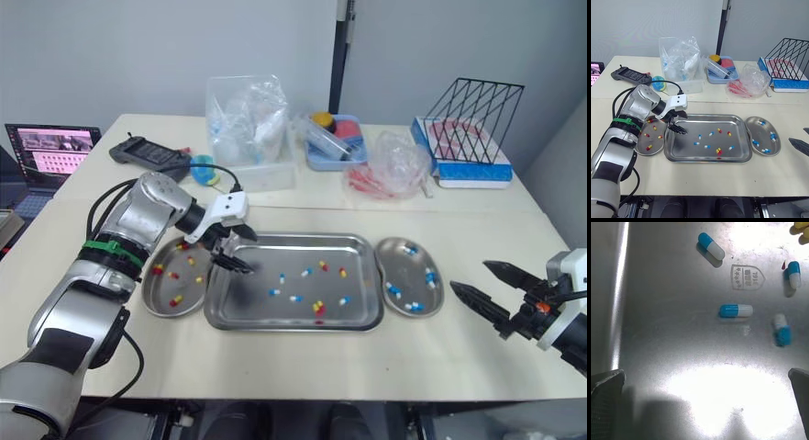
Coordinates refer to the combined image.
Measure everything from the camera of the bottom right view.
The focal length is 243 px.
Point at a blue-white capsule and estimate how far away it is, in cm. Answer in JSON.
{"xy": [735, 310], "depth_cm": 14.9}
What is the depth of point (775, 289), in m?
0.159
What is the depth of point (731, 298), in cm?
15.5
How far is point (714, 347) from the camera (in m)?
0.145
